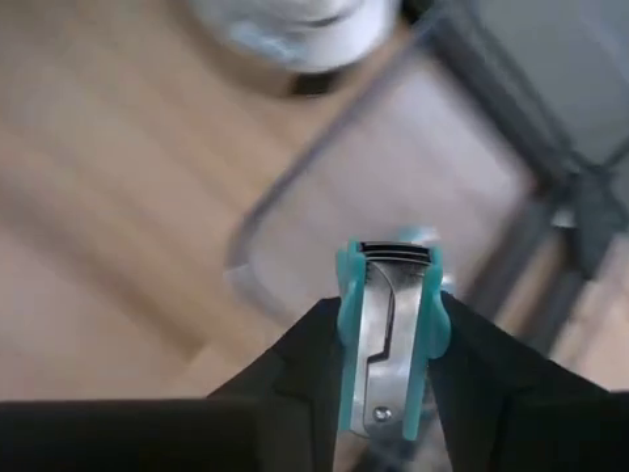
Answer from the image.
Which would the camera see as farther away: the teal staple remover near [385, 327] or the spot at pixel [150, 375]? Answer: the spot at pixel [150, 375]
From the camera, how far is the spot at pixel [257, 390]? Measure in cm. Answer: roughly 6.0cm
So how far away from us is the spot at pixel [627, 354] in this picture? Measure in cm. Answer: roughly 34.3cm
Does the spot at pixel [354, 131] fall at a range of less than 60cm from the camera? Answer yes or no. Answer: yes
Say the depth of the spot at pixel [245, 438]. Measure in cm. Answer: roughly 3.6cm
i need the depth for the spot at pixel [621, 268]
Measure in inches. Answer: roughly 13.7in
